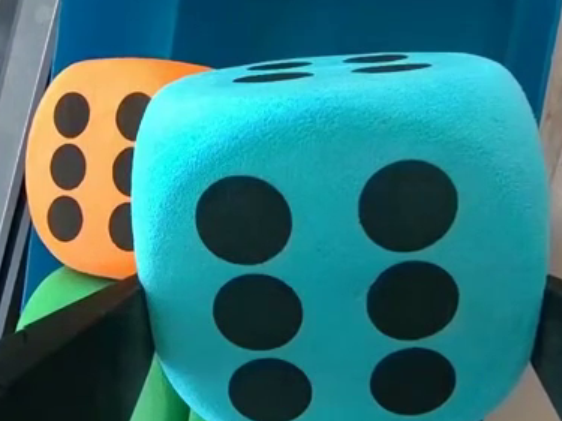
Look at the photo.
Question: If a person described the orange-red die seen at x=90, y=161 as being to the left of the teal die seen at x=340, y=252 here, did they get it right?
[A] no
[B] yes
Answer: [B]

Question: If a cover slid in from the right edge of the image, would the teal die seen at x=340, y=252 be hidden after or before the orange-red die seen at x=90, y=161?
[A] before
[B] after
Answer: [A]

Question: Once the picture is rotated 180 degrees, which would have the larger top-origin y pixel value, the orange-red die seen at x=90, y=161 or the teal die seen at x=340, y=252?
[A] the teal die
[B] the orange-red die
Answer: [B]

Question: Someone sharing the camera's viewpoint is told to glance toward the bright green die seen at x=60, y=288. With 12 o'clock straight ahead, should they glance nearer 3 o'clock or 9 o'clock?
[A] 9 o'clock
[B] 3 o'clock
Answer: [A]

